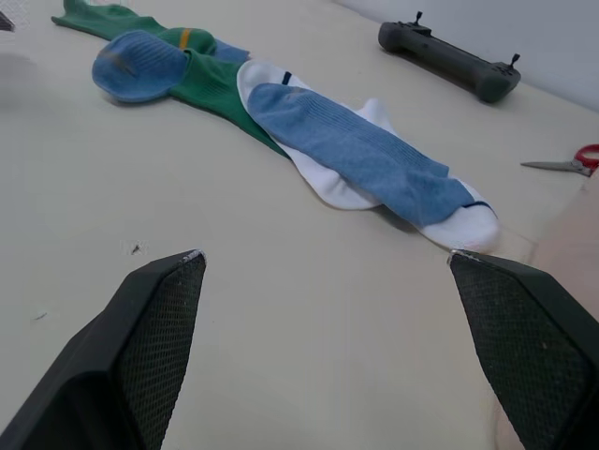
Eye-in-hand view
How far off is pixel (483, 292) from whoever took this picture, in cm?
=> 8.5
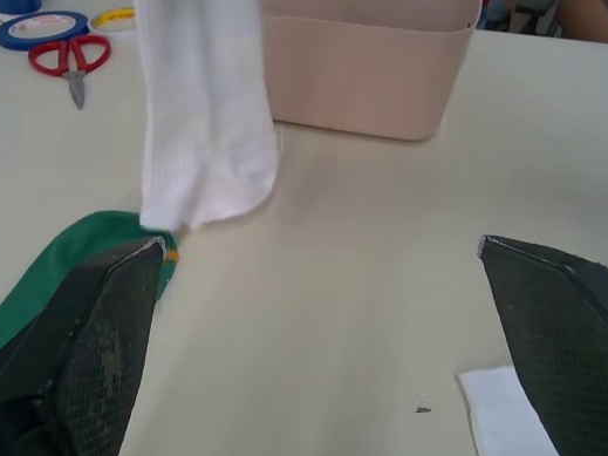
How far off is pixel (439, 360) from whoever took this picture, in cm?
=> 24.3
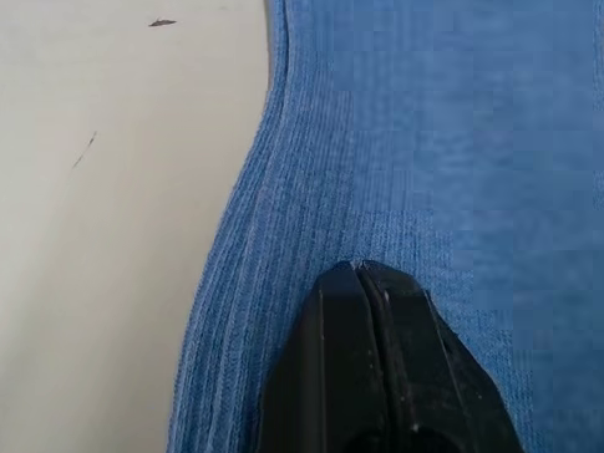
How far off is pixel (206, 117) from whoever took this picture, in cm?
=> 12.4
